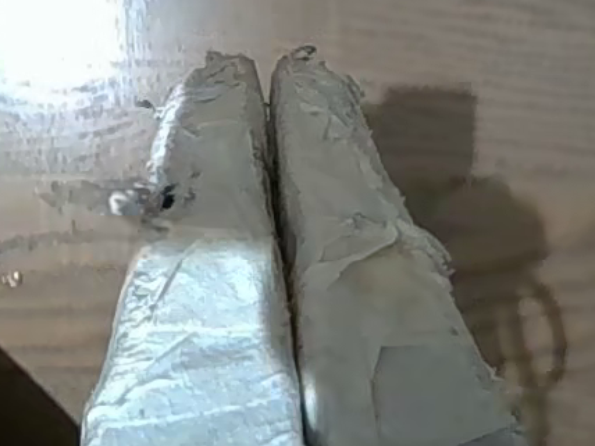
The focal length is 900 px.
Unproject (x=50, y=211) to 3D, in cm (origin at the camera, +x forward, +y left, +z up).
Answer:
(54.5, 15.3, 0.7)

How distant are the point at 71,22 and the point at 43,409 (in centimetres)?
24.5

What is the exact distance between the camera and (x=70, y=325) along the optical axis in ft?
1.84

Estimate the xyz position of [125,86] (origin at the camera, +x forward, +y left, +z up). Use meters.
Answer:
(0.535, 0.105, 0.083)

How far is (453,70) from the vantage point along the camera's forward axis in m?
0.55

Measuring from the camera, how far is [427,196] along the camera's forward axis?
1.861 feet

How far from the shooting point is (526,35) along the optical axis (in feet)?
1.81

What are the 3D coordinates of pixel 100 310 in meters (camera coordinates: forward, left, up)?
(0.562, 0.124, -0.055)

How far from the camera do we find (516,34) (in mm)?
552

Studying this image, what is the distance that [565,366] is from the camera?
59.8 centimetres

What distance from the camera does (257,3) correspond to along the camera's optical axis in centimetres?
53.3

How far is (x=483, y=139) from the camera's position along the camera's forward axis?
56.2 cm

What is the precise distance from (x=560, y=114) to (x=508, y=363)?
15.9 cm

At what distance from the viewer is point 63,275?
55.4 centimetres
